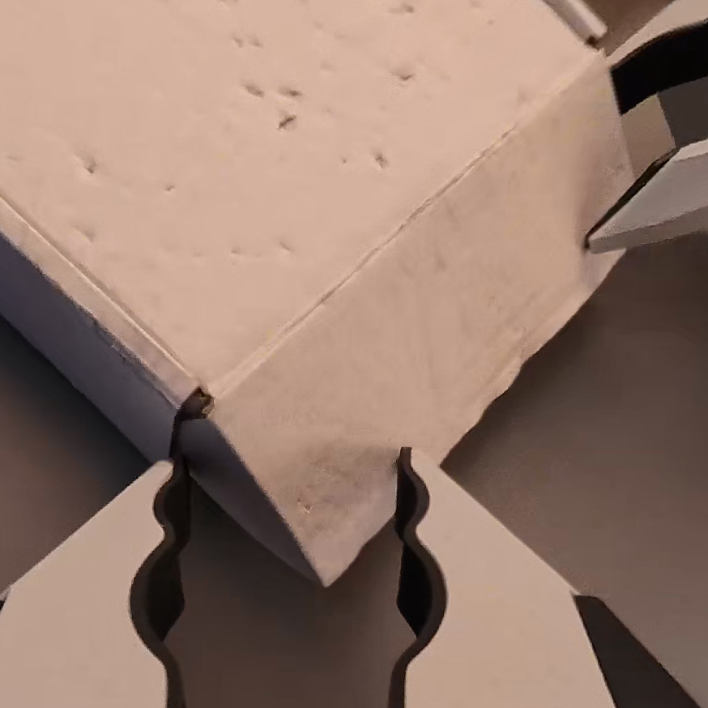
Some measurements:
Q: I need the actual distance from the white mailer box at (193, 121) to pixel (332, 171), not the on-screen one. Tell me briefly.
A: roughly 31mm
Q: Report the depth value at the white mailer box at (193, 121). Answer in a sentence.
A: That's 149mm.
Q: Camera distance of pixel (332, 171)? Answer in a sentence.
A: The depth is 155mm.
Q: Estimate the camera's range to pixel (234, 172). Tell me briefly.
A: About 147mm.
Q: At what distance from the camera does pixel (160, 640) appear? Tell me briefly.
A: Depth: 96mm.
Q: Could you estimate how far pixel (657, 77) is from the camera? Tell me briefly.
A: About 225mm.
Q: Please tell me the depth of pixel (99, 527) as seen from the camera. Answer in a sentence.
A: It's about 101mm away.
